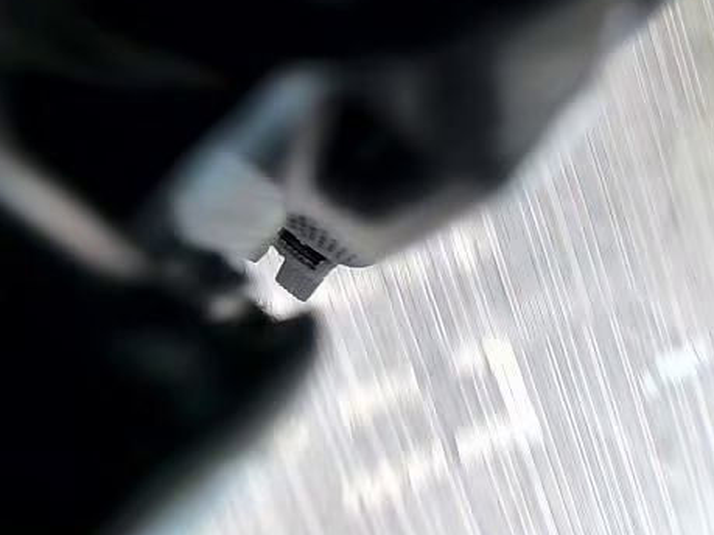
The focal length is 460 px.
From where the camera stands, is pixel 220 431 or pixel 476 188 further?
pixel 476 188

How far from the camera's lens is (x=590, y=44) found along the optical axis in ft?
0.319

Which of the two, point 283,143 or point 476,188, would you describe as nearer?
point 283,143

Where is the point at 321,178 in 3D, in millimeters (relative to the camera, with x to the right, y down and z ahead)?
(-5, -12, 61)

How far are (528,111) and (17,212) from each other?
7.6 centimetres

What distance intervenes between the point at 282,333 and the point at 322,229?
0.020m

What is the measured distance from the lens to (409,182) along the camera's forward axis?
71mm

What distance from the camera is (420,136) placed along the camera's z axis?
0.220ft

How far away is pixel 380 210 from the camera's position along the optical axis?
70 mm

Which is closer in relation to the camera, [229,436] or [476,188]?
[229,436]

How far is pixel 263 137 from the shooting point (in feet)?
0.188

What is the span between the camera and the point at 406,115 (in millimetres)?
64

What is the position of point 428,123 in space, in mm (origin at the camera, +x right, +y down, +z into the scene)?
(11, -21, 67)

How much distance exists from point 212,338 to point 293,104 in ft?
0.103

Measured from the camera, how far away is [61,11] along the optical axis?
0.061 m

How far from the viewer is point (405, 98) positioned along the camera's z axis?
63mm

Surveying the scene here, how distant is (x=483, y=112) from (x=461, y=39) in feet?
0.043

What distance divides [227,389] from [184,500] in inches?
0.50

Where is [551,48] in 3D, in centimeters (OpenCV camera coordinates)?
(3.6, -4.1, 8.3)

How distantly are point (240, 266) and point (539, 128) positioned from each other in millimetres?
62

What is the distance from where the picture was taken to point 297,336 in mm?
93
